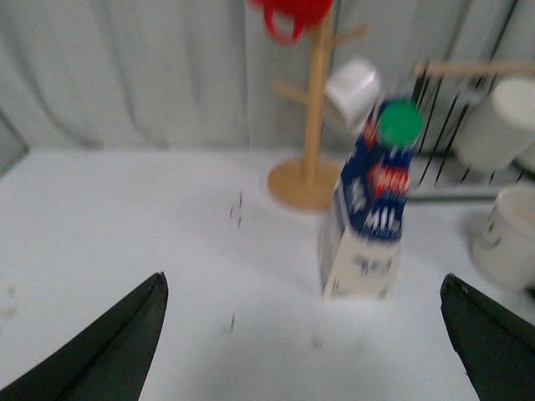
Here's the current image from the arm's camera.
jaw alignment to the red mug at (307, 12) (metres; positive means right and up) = 0.030, 0.071
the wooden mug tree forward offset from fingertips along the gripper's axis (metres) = 0.371
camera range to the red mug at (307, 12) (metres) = 0.320
